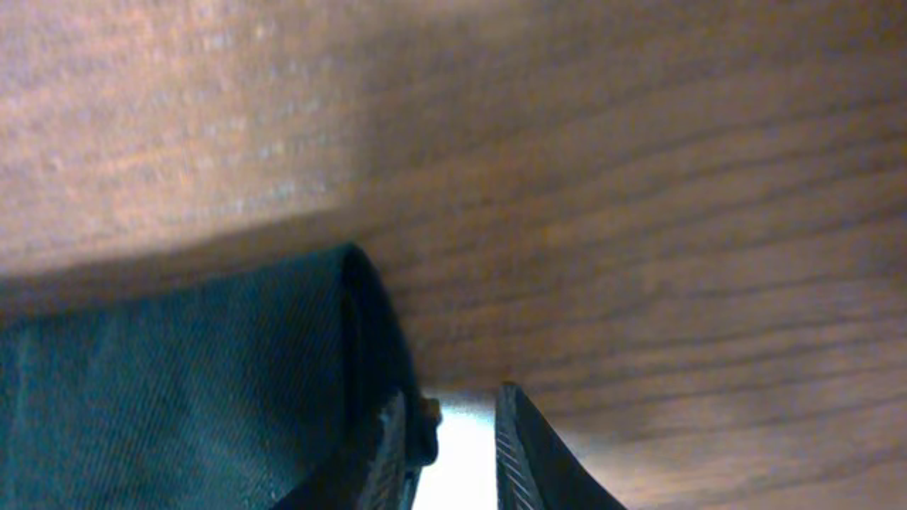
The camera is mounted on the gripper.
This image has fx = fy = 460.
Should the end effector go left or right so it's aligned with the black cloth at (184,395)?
My answer: left.
